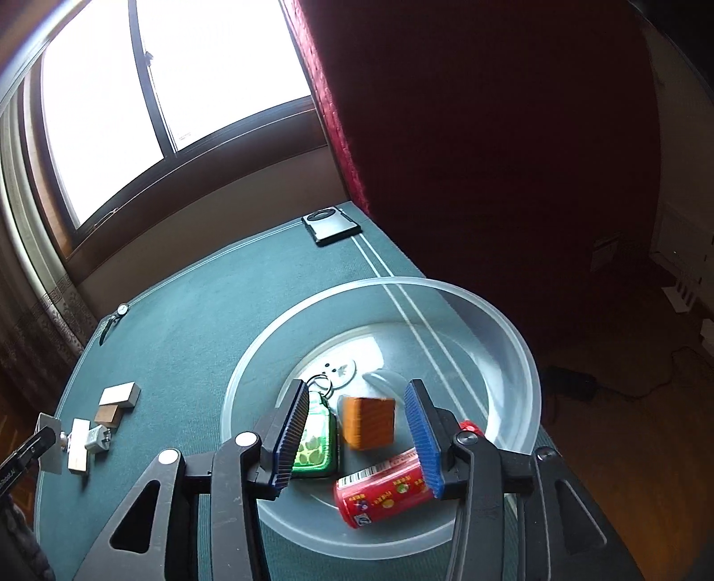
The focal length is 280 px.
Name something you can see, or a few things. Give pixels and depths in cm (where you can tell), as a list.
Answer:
- green bottle-shaped keychain [315, 443]: 16.6 cm
- orange striped triangle [368, 423]: 14.0 cm
- red can [383, 490]: 12.5 cm
- clear plastic bowl [512, 340]

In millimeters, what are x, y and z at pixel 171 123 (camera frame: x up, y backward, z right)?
(596, -548, -583)

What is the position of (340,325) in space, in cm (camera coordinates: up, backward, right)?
(-1.1, -27.2, -1.8)

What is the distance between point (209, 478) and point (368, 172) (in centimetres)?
49.6

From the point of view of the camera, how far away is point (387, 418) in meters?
0.15

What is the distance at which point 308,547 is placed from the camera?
0.343 feet

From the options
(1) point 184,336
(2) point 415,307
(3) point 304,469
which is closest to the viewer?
(3) point 304,469

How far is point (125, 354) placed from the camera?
1.145ft

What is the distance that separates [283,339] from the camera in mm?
247

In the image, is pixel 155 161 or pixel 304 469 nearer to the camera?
pixel 304 469

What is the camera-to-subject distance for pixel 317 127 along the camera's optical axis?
0.59 m

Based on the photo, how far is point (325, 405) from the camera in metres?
0.20

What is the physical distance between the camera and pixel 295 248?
1.466ft

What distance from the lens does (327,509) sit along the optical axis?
144 millimetres

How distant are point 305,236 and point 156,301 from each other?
34.6cm

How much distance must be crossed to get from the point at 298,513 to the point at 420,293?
214mm

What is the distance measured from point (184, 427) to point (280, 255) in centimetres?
31.1

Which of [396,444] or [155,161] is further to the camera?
[155,161]
